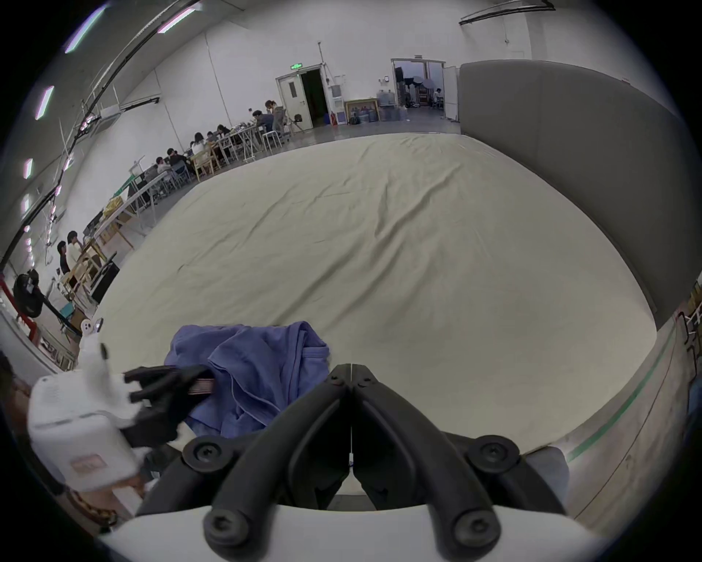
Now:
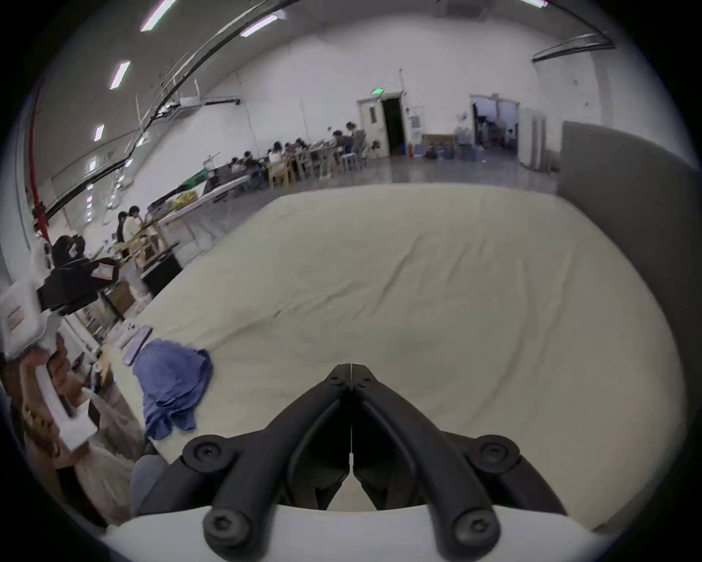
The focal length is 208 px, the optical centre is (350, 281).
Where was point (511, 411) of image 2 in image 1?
[340, 292]
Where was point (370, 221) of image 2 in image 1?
[260, 184]
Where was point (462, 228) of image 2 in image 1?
[336, 170]
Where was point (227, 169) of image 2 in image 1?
[153, 171]
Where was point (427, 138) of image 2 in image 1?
[349, 105]
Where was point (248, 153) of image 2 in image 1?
[171, 149]
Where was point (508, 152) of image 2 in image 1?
[437, 109]
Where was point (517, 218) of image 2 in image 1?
[399, 153]
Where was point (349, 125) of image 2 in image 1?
[268, 103]
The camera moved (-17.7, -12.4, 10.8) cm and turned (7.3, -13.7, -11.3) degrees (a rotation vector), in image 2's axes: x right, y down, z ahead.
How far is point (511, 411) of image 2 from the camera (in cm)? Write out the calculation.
Match in image 1: (340, 292)
Lens distortion: too large to triangulate
Estimated depth ~ 19.8 cm
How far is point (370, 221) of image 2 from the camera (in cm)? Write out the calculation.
Match in image 1: (260, 184)
Lens distortion: too large to triangulate
Estimated depth ~ 74.1 cm
